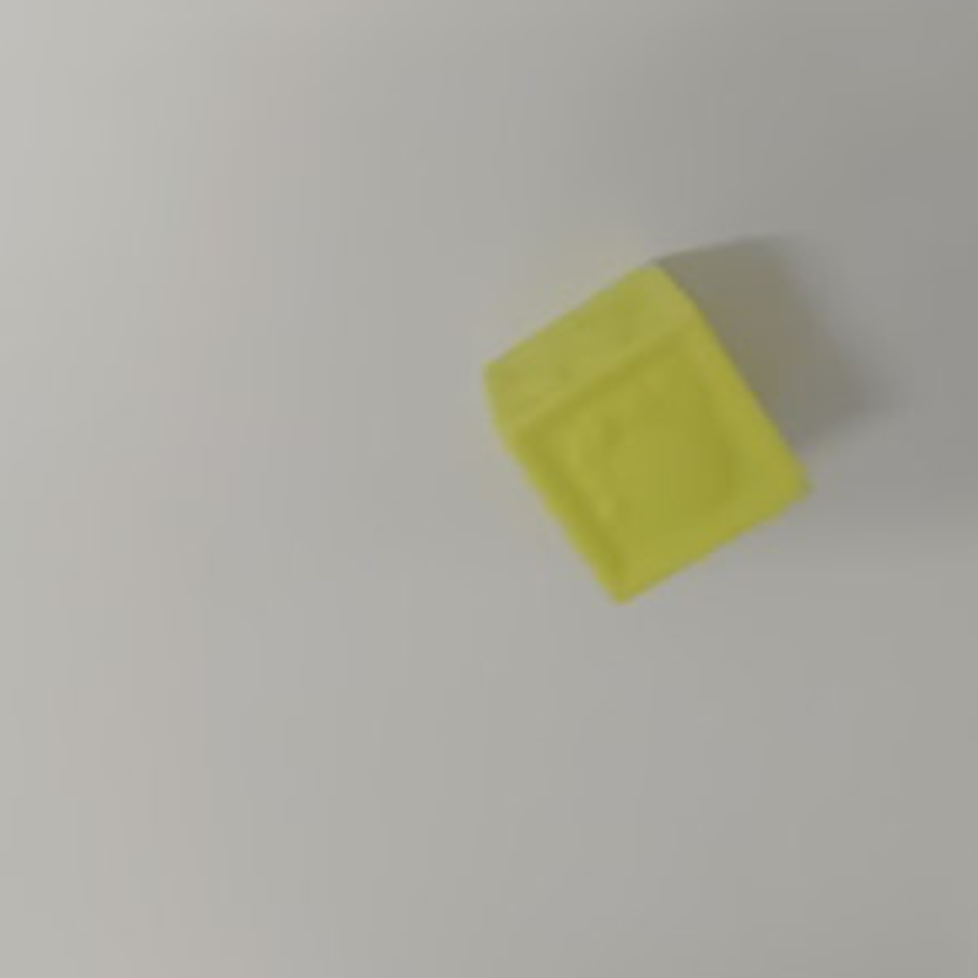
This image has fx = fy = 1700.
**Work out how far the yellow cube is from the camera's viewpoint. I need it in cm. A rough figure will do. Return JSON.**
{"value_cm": 40}

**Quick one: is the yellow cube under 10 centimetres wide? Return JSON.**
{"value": true}

